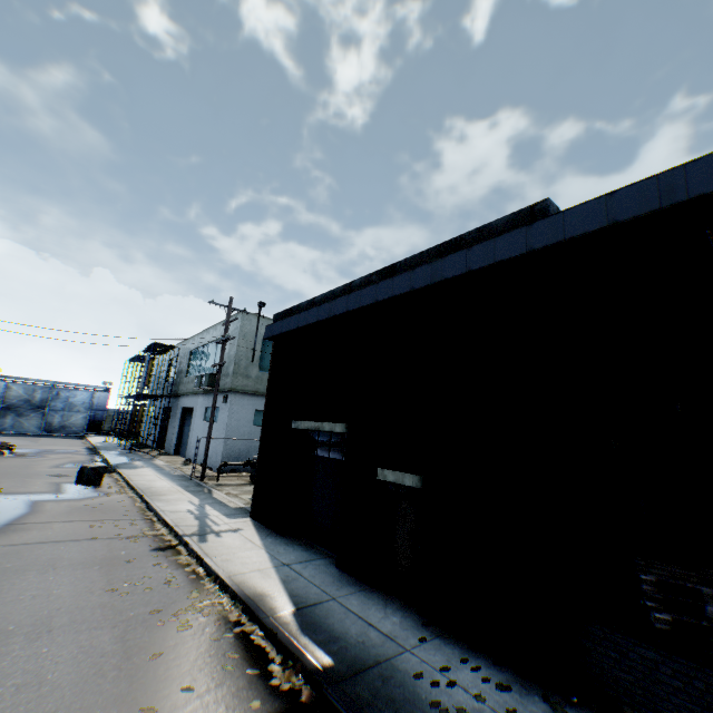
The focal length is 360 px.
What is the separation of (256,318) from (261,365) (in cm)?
314

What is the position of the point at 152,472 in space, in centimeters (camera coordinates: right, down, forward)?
(-1116, 636, 1947)

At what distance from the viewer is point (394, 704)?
13.8ft

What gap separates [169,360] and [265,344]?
48.1 ft

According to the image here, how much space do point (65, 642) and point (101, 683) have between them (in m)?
1.27

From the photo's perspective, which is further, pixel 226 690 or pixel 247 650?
pixel 247 650

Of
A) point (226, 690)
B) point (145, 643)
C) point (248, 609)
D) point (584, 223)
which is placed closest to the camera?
point (584, 223)

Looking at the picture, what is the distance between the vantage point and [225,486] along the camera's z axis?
17.3 metres

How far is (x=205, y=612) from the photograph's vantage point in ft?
20.5

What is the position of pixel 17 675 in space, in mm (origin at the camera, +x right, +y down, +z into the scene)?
(-4237, 3987, 4453)

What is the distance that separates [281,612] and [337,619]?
964mm

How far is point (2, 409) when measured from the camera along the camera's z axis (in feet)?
132

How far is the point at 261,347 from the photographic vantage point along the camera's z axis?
23453mm

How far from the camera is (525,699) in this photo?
4.48 metres

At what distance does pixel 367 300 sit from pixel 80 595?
7572 mm

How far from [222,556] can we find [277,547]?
1.46 meters

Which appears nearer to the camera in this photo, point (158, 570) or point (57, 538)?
point (158, 570)

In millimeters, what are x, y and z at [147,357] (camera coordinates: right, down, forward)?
(-17725, 47, 30250)

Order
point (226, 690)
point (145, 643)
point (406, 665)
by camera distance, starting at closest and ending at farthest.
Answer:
point (226, 690) < point (406, 665) < point (145, 643)

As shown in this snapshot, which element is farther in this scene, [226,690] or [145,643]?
[145,643]

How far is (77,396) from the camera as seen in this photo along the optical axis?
44.4 m

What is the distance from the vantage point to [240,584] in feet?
23.0

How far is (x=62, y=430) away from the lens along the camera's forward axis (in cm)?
4319
